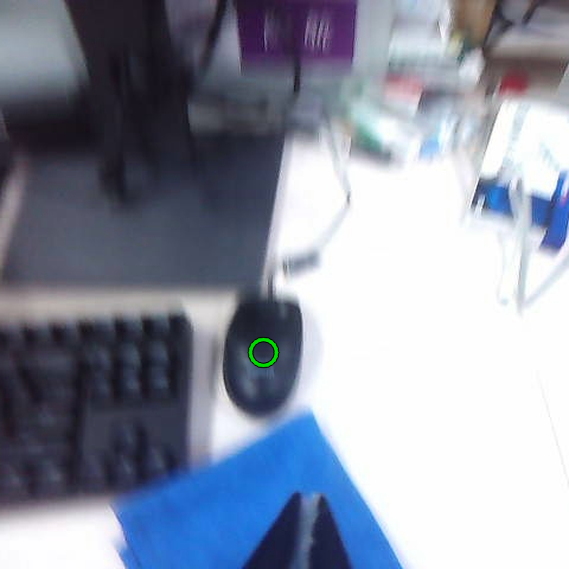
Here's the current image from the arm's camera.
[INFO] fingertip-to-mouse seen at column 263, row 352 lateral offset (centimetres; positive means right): -6.7
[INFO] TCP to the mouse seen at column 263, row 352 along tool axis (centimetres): 26.5
